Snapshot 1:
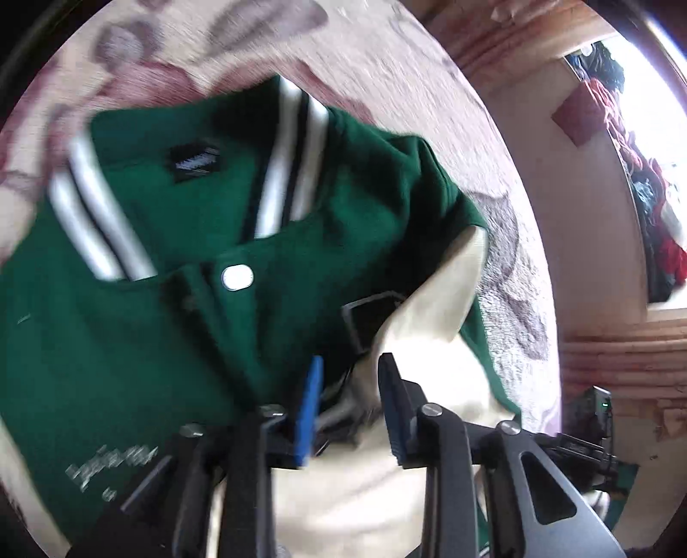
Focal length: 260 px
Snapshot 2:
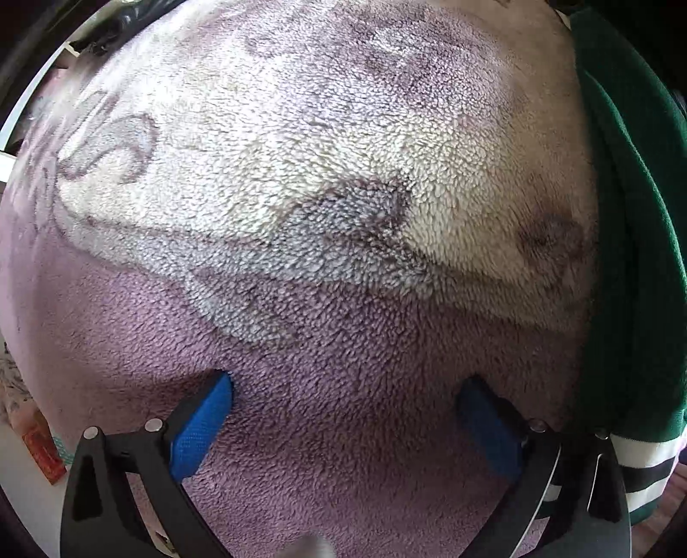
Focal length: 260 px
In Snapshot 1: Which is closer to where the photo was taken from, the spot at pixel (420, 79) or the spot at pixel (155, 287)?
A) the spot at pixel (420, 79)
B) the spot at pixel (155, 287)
B) the spot at pixel (155, 287)
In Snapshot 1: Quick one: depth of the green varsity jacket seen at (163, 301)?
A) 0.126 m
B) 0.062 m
A) 0.126 m
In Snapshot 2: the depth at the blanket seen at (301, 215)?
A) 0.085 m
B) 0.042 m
A) 0.085 m
